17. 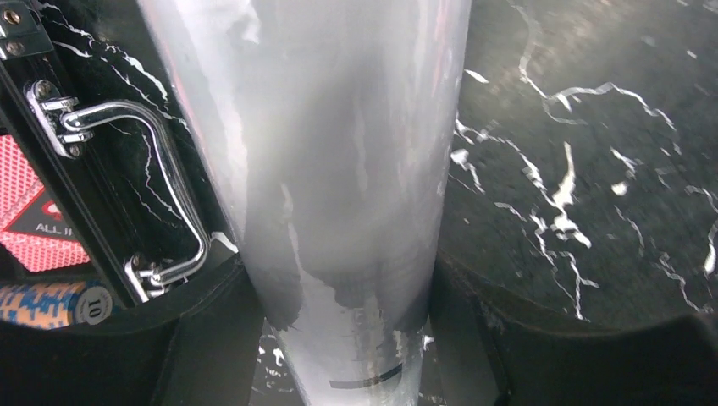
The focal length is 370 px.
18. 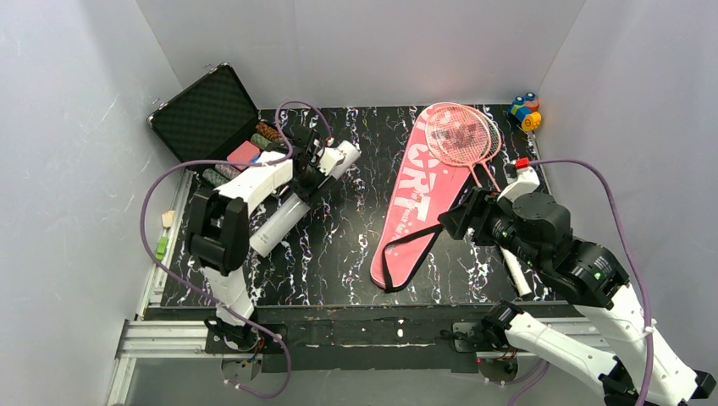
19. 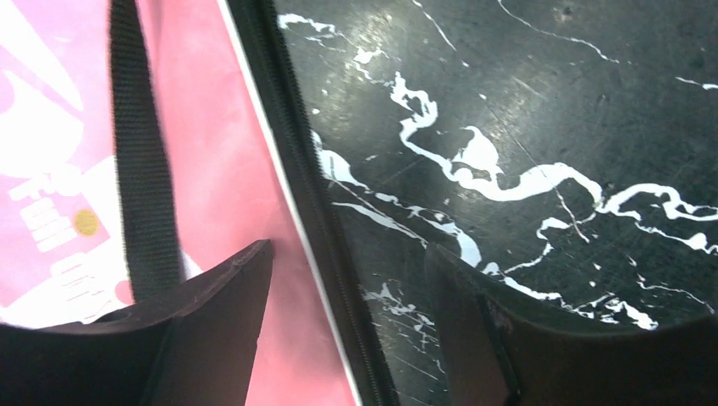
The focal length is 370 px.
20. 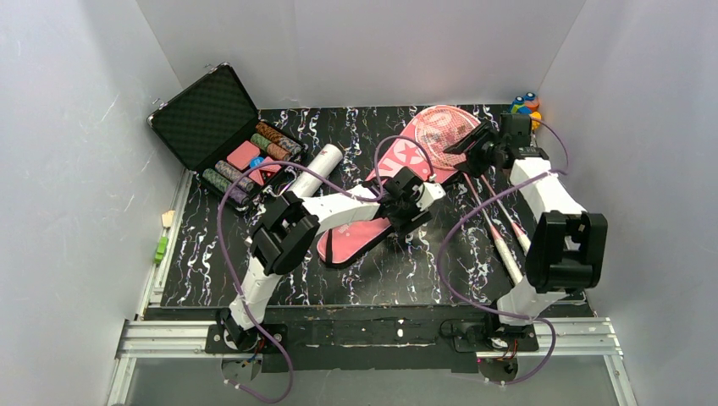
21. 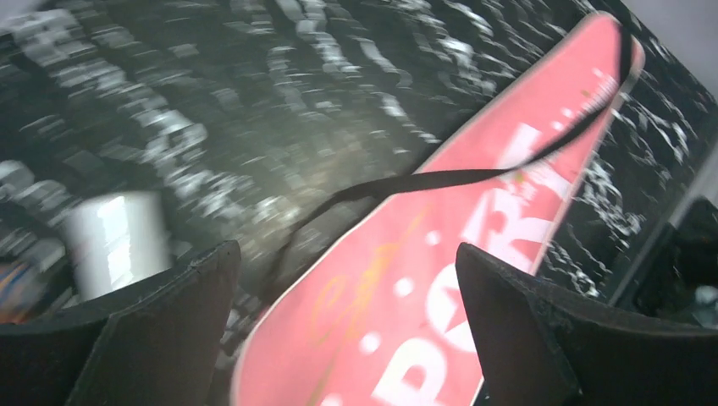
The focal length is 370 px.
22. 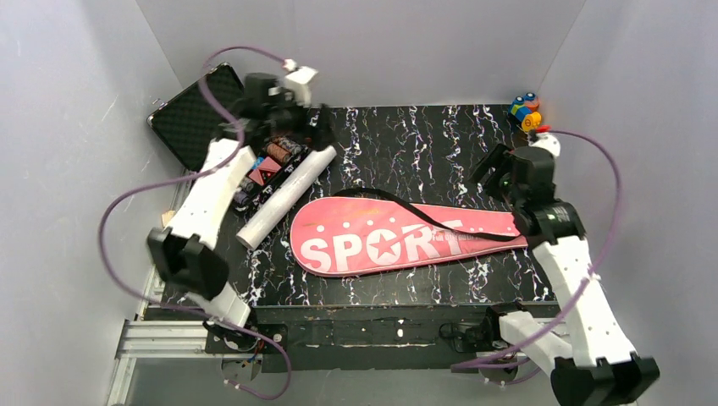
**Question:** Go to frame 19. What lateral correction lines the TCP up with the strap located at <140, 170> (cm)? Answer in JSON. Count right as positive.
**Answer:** {"right_cm": -8.0}

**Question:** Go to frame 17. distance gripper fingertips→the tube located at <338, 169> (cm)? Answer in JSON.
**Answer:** {"estimate_cm": 8.6}

